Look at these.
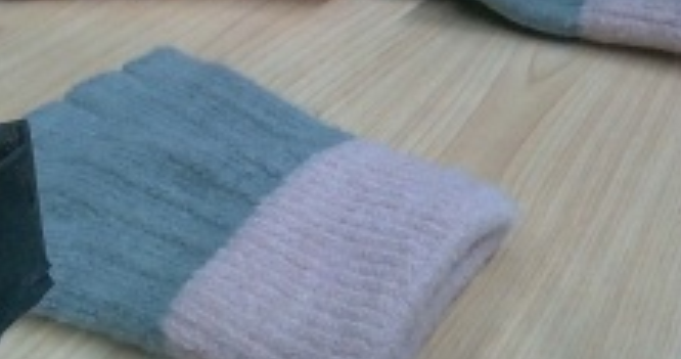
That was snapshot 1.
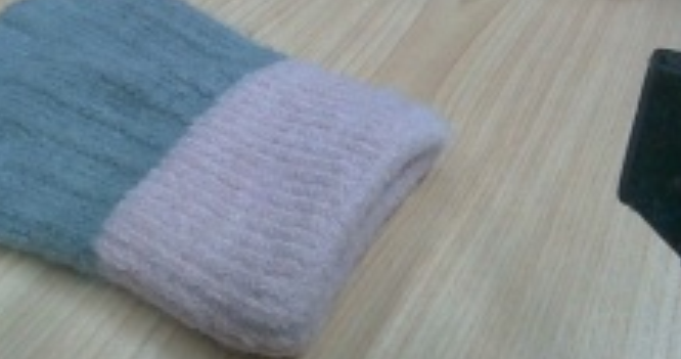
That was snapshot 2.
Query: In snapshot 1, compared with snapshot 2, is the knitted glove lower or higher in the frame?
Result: lower
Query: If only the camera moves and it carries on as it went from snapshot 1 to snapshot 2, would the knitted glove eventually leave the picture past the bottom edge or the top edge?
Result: the top edge
